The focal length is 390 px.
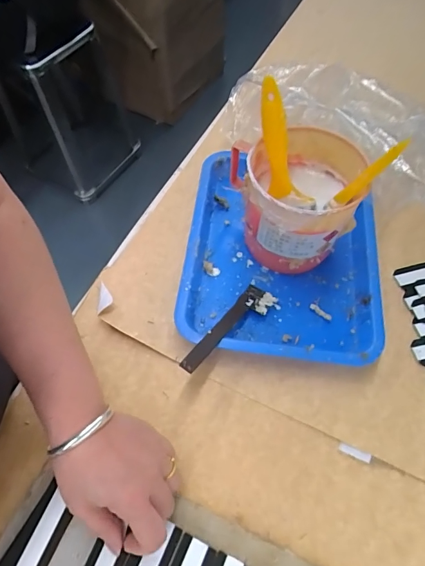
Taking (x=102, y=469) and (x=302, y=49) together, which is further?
(x=302, y=49)

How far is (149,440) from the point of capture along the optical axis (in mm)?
333

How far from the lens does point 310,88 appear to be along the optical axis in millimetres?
573

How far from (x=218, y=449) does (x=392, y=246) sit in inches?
12.86

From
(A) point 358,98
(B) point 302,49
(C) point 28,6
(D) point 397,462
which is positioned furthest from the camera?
(C) point 28,6

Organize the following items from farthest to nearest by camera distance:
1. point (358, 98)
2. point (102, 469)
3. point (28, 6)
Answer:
point (28, 6)
point (358, 98)
point (102, 469)

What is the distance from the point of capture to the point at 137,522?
0.989 feet

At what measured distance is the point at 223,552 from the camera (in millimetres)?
334

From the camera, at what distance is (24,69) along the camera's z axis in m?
1.044

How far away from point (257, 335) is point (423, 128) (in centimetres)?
32.7

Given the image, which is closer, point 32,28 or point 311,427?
point 311,427

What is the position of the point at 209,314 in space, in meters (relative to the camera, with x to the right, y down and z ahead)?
(-0.003, 0.036, 0.447)

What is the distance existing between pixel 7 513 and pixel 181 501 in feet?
0.508

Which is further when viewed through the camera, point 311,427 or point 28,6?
point 28,6

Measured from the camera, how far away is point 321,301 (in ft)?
1.486

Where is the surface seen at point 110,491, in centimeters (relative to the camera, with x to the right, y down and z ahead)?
(-7.6, 15.6, 29.4)

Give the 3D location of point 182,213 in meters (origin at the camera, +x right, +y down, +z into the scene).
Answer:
(-0.039, -0.090, 0.514)

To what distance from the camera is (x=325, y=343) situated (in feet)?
1.388

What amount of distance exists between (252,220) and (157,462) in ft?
0.841

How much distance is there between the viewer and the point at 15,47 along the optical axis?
1055 mm

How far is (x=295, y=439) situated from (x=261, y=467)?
0.141ft

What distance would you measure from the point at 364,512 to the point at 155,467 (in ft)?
0.639

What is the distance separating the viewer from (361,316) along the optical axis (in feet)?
1.419
